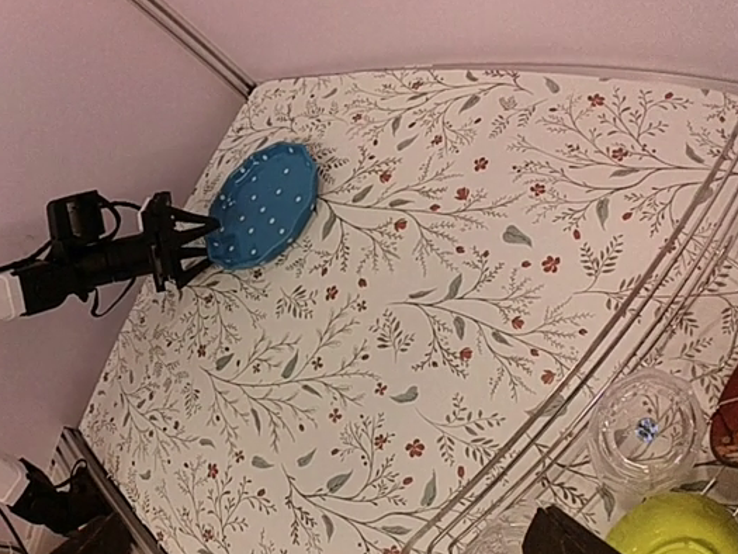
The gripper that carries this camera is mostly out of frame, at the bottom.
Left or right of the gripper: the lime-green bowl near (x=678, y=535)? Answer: Right
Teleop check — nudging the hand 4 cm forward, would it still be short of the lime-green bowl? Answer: Yes
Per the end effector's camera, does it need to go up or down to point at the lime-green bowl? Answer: Down
